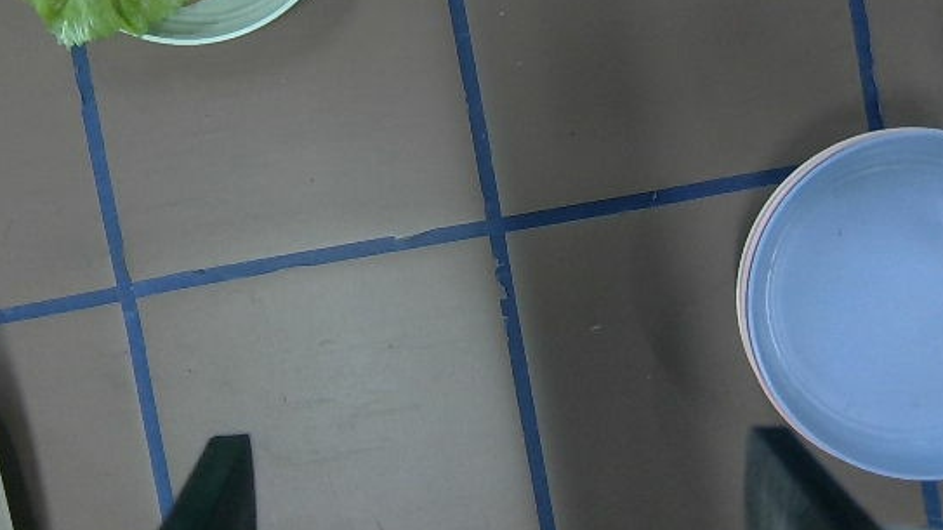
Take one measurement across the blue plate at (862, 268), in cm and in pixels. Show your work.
Actual size: about 19.7 cm
Opposite edges: (860, 136), (860, 466)
Apparent size = 466 - 136 = 330 px
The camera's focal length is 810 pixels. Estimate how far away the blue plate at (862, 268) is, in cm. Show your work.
Distance = focal length * actual size / apparent size = 810 * 19.7 / 330 = 48.4 cm
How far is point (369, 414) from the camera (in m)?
0.519
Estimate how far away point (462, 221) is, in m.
0.514
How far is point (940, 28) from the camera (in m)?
0.496
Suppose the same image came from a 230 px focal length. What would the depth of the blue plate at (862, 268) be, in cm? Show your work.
Distance = focal length * actual size / apparent size = 230 * 19.7 / 330 = 13.7 cm
